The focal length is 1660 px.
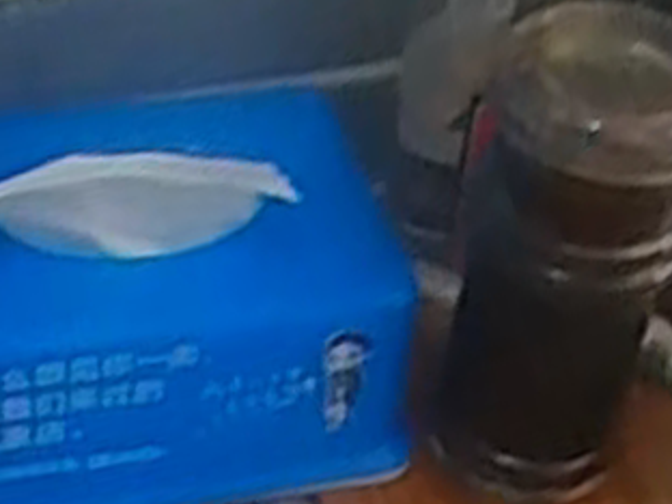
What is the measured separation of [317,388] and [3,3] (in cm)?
15.0

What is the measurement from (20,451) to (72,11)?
5.65 inches

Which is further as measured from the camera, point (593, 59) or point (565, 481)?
point (565, 481)

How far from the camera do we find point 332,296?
1.522ft

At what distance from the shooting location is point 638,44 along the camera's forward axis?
45.1 cm

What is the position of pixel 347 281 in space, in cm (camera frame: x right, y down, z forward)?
(0.3, 0.8, 46.6)

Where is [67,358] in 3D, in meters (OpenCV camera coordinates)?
(-0.070, 0.028, 0.430)

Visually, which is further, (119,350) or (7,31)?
(7,31)

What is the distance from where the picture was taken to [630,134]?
1.430 feet

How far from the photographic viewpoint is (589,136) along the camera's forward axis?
0.430 meters

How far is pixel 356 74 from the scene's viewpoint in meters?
0.560

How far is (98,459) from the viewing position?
0.458m

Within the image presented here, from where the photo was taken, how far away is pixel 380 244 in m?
0.469

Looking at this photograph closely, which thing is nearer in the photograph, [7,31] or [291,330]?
[291,330]

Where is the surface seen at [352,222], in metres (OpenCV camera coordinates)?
(0.004, -0.008, 0.478)

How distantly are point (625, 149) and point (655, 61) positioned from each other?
3.5cm

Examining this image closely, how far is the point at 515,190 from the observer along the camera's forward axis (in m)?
0.443

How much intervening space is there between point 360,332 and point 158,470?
0.069 m

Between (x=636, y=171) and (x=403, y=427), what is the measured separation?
4.31 inches

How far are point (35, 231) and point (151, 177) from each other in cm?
3.6

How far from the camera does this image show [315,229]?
0.476 meters
